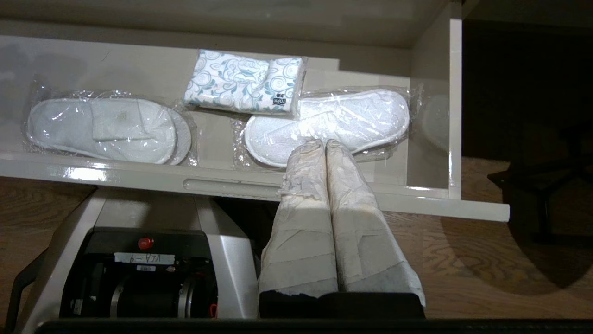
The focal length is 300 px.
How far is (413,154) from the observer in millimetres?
497

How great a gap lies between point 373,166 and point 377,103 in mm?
108

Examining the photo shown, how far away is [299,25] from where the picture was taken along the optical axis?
50.8 centimetres

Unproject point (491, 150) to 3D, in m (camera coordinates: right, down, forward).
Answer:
(0.604, -0.055, 0.926)

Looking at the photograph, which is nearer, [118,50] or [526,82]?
[118,50]

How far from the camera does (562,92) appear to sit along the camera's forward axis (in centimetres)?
95.8

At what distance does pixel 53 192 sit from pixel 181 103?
2.263 feet

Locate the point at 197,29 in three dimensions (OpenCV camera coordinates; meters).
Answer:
(-0.185, -0.256, 0.547)

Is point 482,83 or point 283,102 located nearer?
point 283,102

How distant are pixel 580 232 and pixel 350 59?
3.025ft

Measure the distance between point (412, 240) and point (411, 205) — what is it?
0.670 m

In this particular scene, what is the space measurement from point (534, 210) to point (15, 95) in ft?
4.317

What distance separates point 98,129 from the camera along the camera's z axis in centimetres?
48.9

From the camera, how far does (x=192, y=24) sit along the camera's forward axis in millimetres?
531

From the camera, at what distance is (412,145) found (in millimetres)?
499

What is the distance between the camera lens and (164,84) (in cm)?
54.0

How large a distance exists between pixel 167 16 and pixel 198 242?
44.0 cm

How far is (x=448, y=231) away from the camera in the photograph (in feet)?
2.915

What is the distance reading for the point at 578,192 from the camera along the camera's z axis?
35.86 inches

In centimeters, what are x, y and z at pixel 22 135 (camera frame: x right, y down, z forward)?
(-48.9, -5.8, 52.4)
